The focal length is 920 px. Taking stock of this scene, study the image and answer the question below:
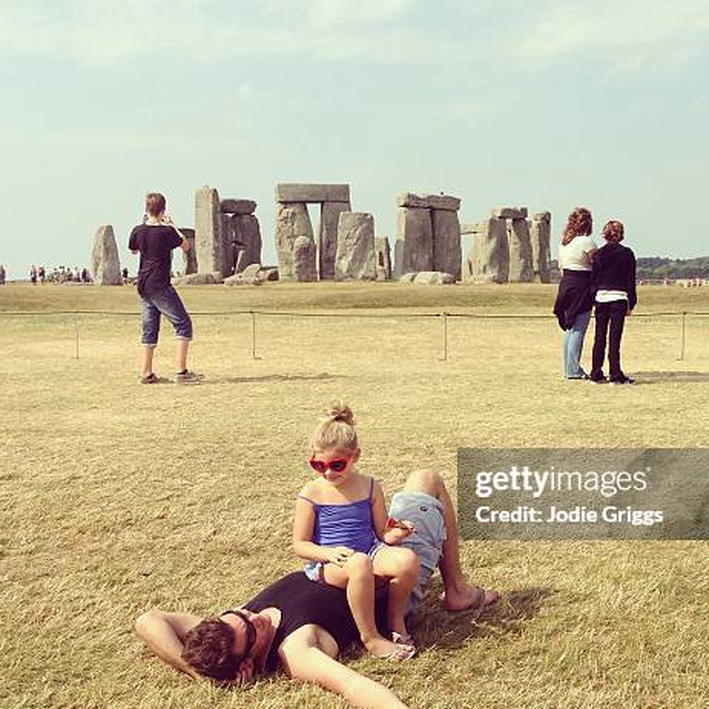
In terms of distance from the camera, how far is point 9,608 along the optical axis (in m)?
3.52

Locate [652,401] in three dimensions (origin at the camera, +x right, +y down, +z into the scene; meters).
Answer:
(2.58, 0.40, 7.94)

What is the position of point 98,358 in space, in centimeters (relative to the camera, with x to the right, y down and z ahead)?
(-329, 5, 1197)

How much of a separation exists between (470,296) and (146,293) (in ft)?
42.2

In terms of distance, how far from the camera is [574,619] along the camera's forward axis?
130 inches

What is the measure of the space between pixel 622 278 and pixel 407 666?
6899 millimetres

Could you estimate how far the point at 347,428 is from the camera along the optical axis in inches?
126

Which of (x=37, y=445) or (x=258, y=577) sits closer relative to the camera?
(x=258, y=577)

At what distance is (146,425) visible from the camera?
696cm

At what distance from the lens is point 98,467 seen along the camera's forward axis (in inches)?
220

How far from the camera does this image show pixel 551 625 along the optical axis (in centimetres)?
325

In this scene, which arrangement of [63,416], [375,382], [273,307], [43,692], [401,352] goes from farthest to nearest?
1. [273,307]
2. [401,352]
3. [375,382]
4. [63,416]
5. [43,692]

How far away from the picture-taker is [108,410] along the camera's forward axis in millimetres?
7787

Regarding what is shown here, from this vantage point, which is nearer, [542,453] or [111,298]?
[542,453]

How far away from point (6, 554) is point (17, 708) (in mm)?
1486

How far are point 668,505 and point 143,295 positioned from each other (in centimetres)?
624

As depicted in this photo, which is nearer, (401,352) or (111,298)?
(401,352)

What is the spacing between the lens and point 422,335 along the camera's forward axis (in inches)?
584

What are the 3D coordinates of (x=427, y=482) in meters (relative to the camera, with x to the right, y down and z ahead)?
(0.29, 0.50, 3.62)

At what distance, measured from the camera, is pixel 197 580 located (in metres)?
3.76

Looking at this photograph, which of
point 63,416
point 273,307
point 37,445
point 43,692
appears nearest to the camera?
point 43,692

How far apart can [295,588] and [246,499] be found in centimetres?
171

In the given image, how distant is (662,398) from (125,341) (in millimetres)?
8876
